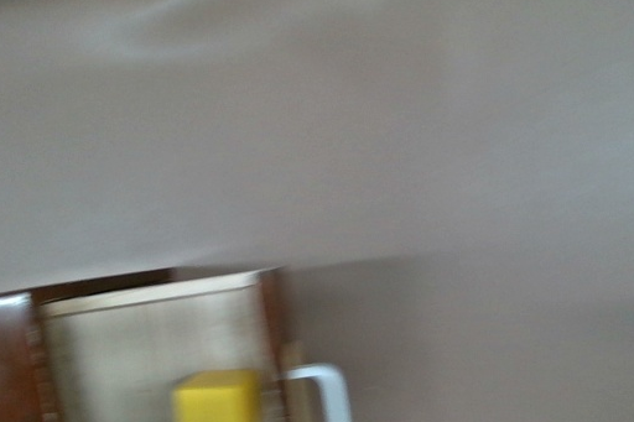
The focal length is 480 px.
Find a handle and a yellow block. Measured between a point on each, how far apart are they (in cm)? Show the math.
Handle: pixel (326, 375), depth ≈ 38.4 cm
Yellow block: pixel (216, 401), depth ≈ 36.7 cm
Offset in the image plane ≈ 8.6 cm
Depth offset = 38.4 - 36.7 = 1.7 cm
Total distance = √(offset in the image plane² + depth offset²) = √(8.6² + 1.7²) = 8.8 cm
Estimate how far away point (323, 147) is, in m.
0.499
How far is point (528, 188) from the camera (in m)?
0.471
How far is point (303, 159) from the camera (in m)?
0.503
